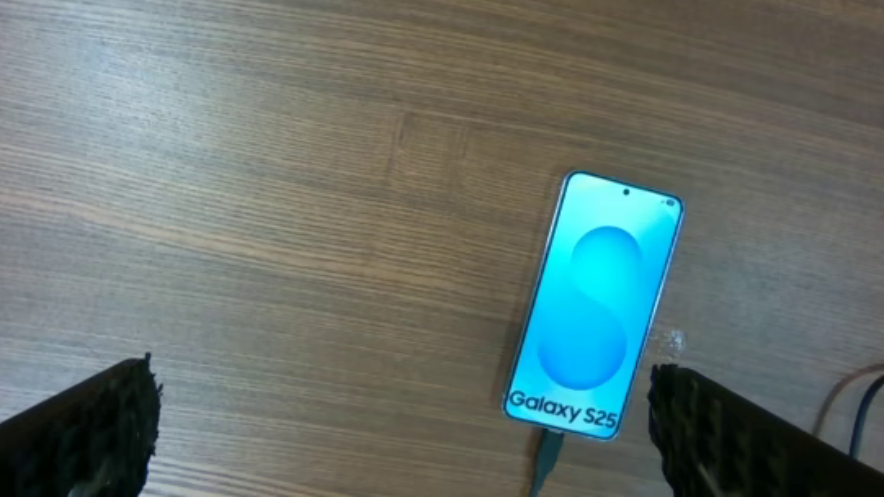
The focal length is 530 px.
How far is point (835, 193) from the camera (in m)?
0.31
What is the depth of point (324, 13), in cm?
29.0
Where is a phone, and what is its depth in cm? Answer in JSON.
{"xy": [618, 219], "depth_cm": 29.7}
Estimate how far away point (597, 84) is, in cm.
30.0
